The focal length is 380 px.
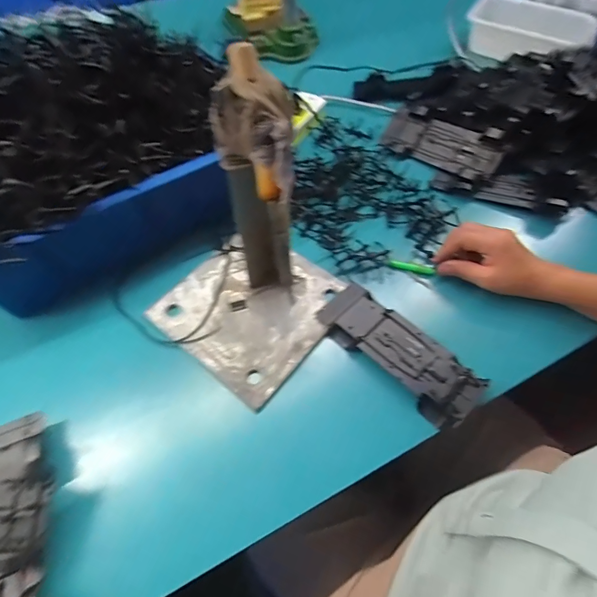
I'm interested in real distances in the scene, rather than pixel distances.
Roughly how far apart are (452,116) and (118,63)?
0.508 meters

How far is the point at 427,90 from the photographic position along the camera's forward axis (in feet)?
2.481

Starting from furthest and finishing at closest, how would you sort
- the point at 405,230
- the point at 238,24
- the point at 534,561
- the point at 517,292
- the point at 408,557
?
1. the point at 238,24
2. the point at 405,230
3. the point at 517,292
4. the point at 408,557
5. the point at 534,561

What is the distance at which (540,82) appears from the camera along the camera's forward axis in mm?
696

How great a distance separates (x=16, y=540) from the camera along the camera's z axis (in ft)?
1.053

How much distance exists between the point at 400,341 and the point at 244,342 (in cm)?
18.3

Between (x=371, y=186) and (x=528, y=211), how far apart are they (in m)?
0.238

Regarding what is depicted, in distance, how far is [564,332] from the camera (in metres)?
0.461

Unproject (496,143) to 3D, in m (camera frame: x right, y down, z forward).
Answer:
(0.307, -0.240, 0.589)

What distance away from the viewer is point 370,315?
1.517ft

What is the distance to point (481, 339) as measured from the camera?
47.2 centimetres

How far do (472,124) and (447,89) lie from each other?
0.498 ft

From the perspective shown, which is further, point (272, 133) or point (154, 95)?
point (154, 95)

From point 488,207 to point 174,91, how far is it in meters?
0.486

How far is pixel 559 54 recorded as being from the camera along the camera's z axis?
0.710 metres

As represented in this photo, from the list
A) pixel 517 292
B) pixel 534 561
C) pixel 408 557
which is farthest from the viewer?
pixel 517 292

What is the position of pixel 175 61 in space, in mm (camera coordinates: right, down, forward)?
(-169, -324, 521)

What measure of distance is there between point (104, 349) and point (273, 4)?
0.791 metres

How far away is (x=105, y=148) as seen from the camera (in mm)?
423

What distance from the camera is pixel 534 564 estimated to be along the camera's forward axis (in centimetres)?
24.4

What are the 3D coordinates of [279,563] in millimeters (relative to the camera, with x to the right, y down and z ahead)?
(-24, 336, 483)

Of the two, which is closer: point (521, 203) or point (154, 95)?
point (154, 95)

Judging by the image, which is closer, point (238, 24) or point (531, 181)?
point (531, 181)
